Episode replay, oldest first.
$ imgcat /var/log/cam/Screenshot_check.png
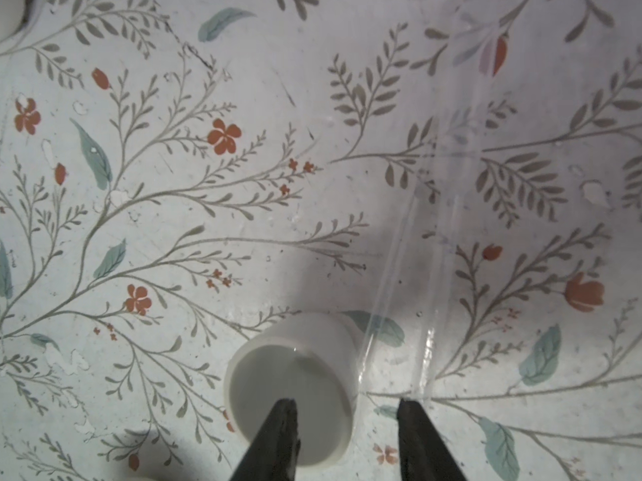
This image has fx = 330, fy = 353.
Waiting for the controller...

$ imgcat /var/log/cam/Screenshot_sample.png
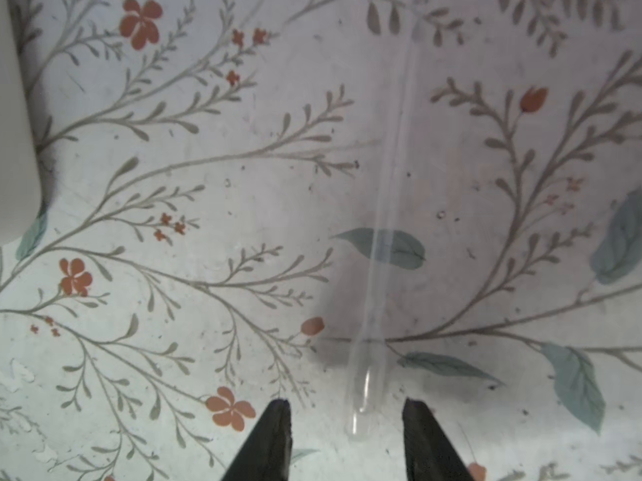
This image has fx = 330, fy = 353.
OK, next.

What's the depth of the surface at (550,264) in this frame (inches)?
approx. 3.3 in
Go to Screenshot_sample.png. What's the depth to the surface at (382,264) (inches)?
approx. 3.9 in
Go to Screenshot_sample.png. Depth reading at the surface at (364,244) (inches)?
approx. 3.9 in
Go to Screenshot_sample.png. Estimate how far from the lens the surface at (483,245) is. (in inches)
approx. 3.5 in
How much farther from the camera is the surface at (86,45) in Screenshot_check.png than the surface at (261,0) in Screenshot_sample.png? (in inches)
2.3 in
